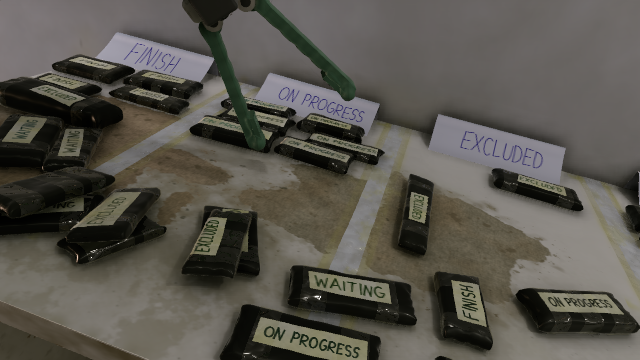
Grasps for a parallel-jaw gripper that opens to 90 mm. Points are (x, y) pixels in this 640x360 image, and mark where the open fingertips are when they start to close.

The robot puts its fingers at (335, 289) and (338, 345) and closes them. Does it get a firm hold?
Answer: No

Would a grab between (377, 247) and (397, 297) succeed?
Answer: No

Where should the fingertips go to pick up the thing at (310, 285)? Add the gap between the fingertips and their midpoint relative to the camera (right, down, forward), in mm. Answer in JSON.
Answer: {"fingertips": [[349, 270], [362, 337]], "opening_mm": 81, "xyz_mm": [32, 108, 406]}

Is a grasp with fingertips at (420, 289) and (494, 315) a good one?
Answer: Yes

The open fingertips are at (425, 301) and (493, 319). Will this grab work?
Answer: Yes

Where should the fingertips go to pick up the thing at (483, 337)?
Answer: [[426, 302], [492, 317]]

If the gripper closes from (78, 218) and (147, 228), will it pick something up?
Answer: Yes

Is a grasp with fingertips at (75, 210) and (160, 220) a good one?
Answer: Yes

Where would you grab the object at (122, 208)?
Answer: [[82, 209], [156, 217]]

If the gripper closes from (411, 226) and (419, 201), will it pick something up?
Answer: No

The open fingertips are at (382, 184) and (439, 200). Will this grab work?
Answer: No

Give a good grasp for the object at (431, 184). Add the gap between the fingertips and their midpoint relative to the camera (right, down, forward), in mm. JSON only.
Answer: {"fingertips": [[394, 208], [437, 220]], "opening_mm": 53, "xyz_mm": [116, 42, 554]}

